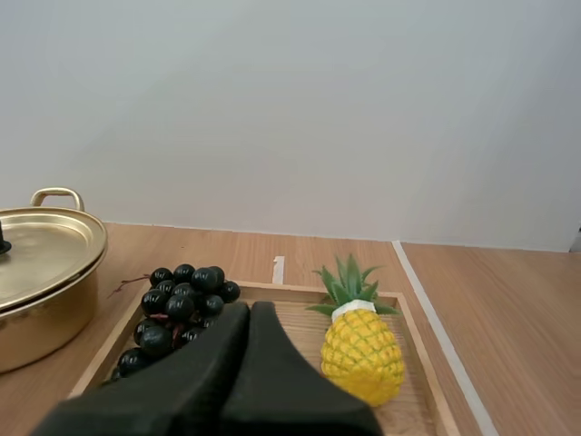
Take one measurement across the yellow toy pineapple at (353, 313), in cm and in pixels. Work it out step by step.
Real size ≈ 12.5 cm
Edges: (342, 263), (374, 405)
Apparent size = √((374 − 342)² + (405 − 263)²) = 146 px
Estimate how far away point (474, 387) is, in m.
0.292
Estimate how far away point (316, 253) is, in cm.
47.0
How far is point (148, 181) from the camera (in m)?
0.480
